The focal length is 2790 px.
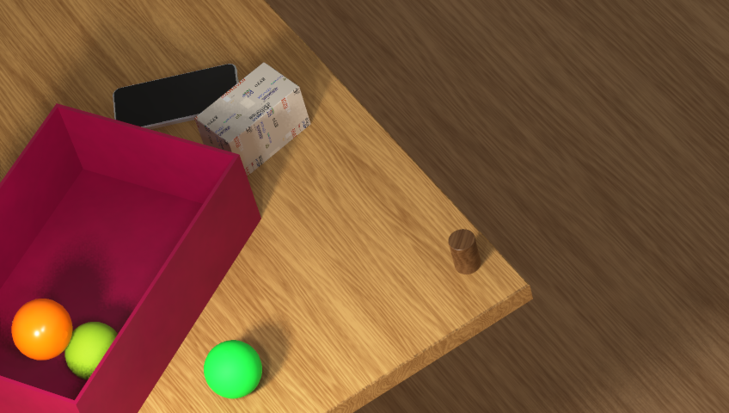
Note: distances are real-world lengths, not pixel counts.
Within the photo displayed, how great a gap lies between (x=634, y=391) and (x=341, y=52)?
84.2 cm

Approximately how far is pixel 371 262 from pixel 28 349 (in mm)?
417

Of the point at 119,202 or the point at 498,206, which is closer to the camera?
the point at 119,202

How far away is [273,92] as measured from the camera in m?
3.386

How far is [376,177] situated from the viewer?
11.033 ft

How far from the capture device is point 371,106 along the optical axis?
14.338 feet

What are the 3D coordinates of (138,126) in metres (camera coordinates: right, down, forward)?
(-0.282, -0.100, 3.481)

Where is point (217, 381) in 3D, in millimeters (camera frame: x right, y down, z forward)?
(-167, 198, 3149)

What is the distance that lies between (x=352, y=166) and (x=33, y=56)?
492mm

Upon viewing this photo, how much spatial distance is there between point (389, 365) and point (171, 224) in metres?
0.363

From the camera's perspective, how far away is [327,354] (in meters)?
3.205

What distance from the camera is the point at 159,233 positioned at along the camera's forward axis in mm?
3368

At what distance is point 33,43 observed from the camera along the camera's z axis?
11.883 feet

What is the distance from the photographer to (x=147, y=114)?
349.0cm

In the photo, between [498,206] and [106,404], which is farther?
[498,206]

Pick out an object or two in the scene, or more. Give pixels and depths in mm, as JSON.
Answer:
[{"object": "cylinder", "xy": [464, 251], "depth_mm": 3209}, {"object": "phone", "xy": [173, 96], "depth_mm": 3502}]

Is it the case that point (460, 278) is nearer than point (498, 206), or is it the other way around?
point (460, 278)

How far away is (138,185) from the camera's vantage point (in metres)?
3.424
